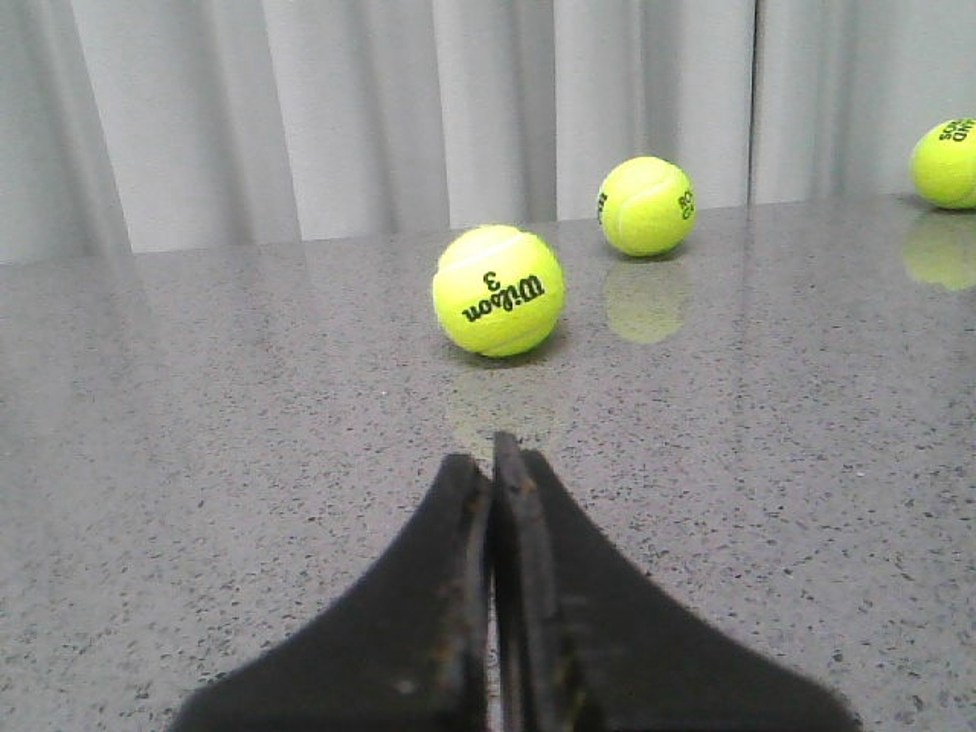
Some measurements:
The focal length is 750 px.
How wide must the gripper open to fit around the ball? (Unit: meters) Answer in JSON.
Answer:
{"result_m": 0.069}
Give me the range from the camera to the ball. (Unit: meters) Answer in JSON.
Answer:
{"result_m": 0.372}
